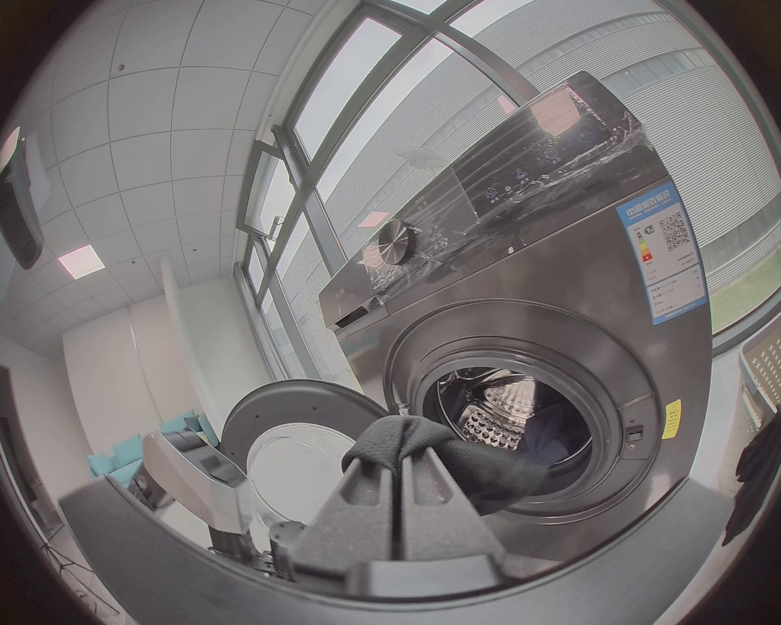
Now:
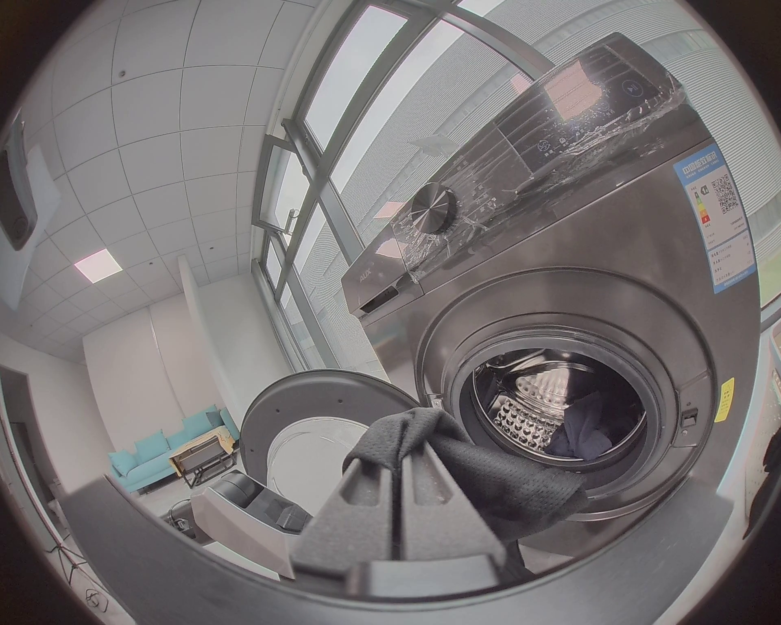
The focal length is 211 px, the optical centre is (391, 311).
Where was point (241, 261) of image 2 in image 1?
[224, 264]
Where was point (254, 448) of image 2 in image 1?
[234, 451]
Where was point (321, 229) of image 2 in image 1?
[304, 237]
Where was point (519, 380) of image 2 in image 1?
[487, 391]
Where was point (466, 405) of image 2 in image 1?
[431, 415]
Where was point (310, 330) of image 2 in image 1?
[290, 336]
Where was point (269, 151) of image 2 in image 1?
[257, 156]
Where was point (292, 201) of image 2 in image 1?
[277, 208]
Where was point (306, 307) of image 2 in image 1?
[286, 313]
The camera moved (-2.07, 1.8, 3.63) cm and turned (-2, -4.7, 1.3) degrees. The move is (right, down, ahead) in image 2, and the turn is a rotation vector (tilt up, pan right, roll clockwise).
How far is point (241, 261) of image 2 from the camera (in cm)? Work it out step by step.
Match in image 1: (224, 264)
Lens distortion: too large to triangulate
Depth ≈ 329.8 cm
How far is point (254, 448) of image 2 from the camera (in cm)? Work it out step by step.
Match in image 1: (234, 451)
Lens distortion: too large to triangulate
Depth ≈ 34.3 cm
